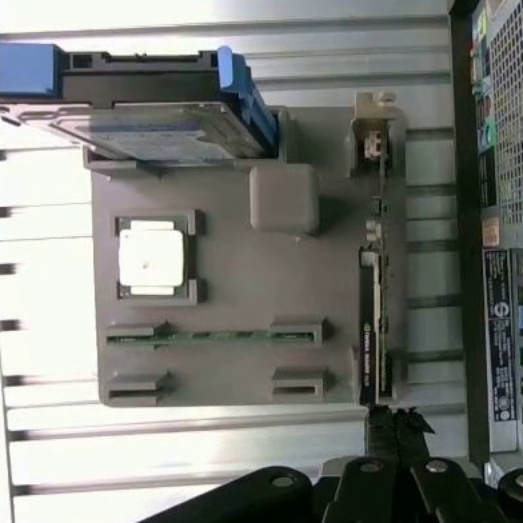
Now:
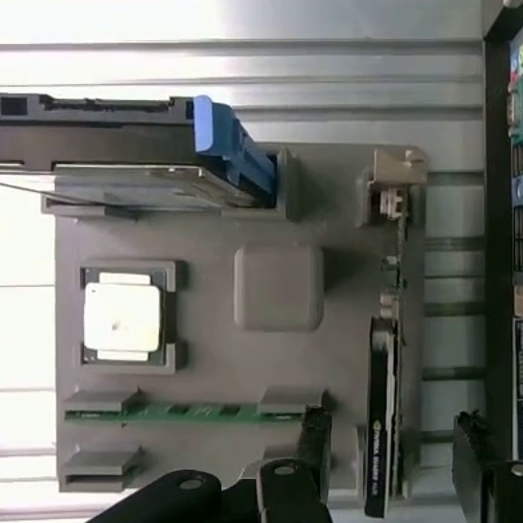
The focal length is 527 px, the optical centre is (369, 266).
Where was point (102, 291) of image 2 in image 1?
[133, 236]
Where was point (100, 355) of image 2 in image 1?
[133, 291]
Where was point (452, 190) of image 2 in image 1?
[429, 144]
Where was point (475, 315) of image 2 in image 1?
[452, 251]
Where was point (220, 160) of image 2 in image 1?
[237, 98]
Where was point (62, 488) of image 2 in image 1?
[105, 403]
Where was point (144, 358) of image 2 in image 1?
[171, 292]
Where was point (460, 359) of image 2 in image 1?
[440, 289]
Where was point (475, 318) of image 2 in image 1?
[452, 253]
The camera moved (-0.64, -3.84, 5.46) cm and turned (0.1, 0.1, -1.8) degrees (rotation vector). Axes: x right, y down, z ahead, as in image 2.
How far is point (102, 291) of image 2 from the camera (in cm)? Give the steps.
Same point in image 1: (133, 236)
Lens distortion: small
Corrected for the turn = (133, 236) rotated by (-0.1, -0.1, 1.8) degrees = (133, 229)
Disparity in y = 229 - 291 = -62 px
Pixels from centre = 229 - 266 = -37 px
Depth = (focal length * move down - pixels from centre * move ahead) / disparity = (527 * (-3.84) - (-37) * 5.46) / (-62) = (-2023.68 - (-202.02)) / (-62) = -1821.66 / (-62) = 29.4 cm
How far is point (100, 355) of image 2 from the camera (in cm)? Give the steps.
Same point in image 1: (133, 291)
Lens distortion: small
Corrected for the turn = (133, 291) rotated by (-0.1, -0.1, 1.8) degrees = (131, 284)
Disparity in y = 284 - 355 = -71 px
Pixels from centre = 284 - 266 = 18 px
Depth = (focal length * move down - pixels from centre * move ahead) / disparity = (527 * (-3.84) - 18 * 5.46) / (-71) = (-2023.68 - 98.28) / (-71) = -2121.96 / (-71) = 29.9 cm
